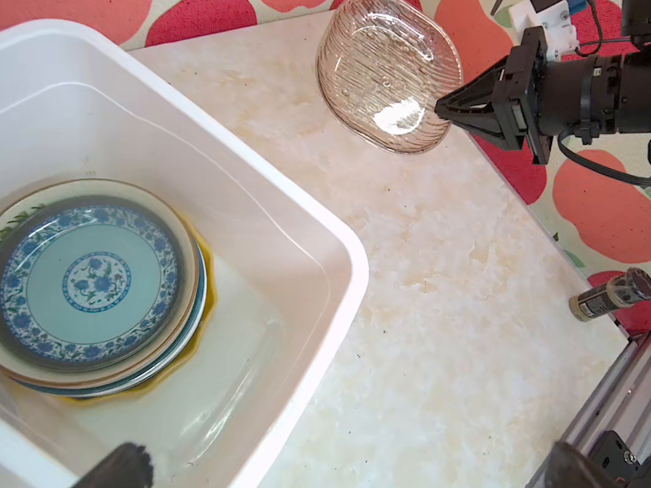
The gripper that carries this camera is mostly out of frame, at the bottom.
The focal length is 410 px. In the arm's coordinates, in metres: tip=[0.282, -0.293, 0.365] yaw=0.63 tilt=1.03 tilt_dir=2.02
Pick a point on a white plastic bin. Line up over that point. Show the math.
White plastic bin: pixel (339, 248)
Going straight down, the gripper lands at: (249, 481)
Offset right in the image ≈ 0.055 m
Offset up in the image ≈ 0.153 m
Image right, in the arm's axes = (cos(yaw), sin(yaw)) = (cos(0.63), sin(0.63)) = (0.808, 0.589)
Image up, in the arm's axes = (-sin(yaw), cos(yaw)) = (-0.589, 0.808)
Move = offset right × image right + offset up × image up = 0.055 × (0.808, 0.589) + 0.153 × (-0.589, 0.808) = (-0.046, 0.156) m
Target = tip + move = (0.282, -0.293) + (-0.046, 0.156) = (0.236, -0.137) m
Length of the move = √((-0.046)² + 0.156²) = 0.163 m
Lined up to begin with (within 0.02 m)? 0.163 ≥ 0.02, so no
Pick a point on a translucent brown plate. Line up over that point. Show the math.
Translucent brown plate: pixel (386, 70)
Going straight down, the gripper lands at: (249, 481)
Offset right in the image ≈ 0.098 m
Offset up in the image ≈ 0.342 m
Image right, in the arm's axes = (cos(yaw), sin(yaw)) = (cos(0.63), sin(0.63)) = (0.808, 0.589)
Image up, in the arm's axes = (-sin(yaw), cos(yaw)) = (-0.589, 0.808)
Move = offset right × image right + offset up × image up = 0.098 × (0.808, 0.589) + 0.342 × (-0.589, 0.808) = (-0.122, 0.334) m
Target = tip + move = (0.282, -0.293) + (-0.122, 0.334) = (0.160, 0.041) m
Length of the move = √((-0.122)² + 0.334²) = 0.356 m
Lined up to begin with (within 0.02 m)? 0.356 ≥ 0.02, so no
